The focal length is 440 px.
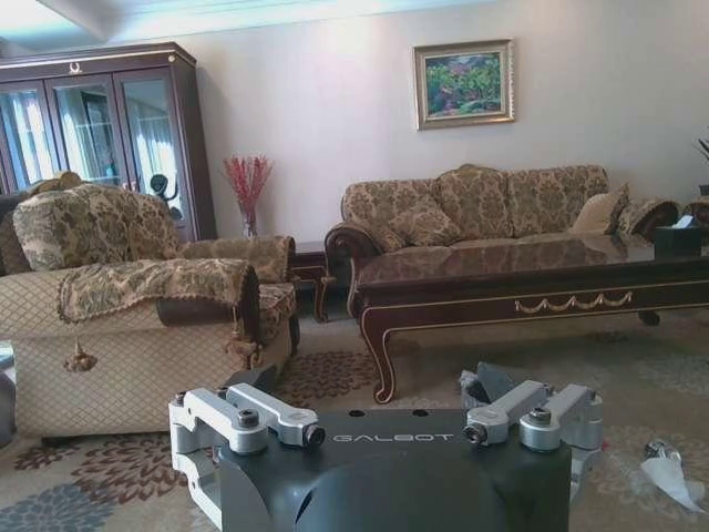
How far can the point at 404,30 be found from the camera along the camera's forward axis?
11.391 feet

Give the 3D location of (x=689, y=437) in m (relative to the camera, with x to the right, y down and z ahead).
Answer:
(1.053, 0.522, 1.371)

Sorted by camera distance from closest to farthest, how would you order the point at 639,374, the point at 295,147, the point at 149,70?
the point at 639,374 → the point at 149,70 → the point at 295,147

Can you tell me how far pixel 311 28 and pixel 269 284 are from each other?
2.402 m

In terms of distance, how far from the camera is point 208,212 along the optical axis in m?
3.613

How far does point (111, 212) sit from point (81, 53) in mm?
2096

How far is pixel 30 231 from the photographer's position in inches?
57.91

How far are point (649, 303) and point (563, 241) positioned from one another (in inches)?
33.52

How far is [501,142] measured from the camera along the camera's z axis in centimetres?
359.8

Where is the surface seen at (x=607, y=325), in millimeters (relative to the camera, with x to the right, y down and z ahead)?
(1436, 304, 2484)

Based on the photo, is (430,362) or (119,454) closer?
(119,454)

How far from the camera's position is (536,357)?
211.8 centimetres

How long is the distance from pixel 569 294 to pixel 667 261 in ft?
1.219

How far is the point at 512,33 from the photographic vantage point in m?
3.456

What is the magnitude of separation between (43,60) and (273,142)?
171.2cm

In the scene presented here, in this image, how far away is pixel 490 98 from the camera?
3.535 metres

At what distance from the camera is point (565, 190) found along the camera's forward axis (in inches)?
130.61

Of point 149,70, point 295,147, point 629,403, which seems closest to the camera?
point 629,403

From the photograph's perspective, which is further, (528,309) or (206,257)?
(206,257)

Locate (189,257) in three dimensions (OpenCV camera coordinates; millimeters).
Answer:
(-886, -77, 2314)

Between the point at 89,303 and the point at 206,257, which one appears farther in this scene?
the point at 206,257

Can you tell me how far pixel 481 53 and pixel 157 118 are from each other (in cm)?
257.5

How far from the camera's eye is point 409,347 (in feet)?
7.937
